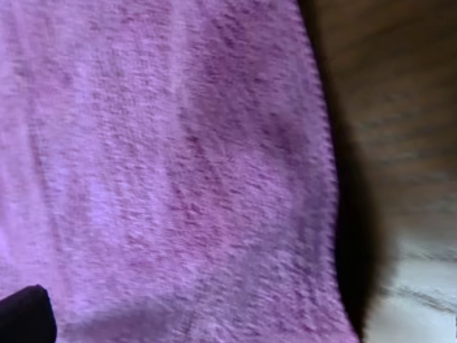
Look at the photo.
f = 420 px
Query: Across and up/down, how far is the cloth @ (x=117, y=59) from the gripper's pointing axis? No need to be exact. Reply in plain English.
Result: Move 5 cm left and 4 cm up.
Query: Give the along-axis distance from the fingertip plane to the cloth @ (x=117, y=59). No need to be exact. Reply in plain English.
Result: 9 cm forward.
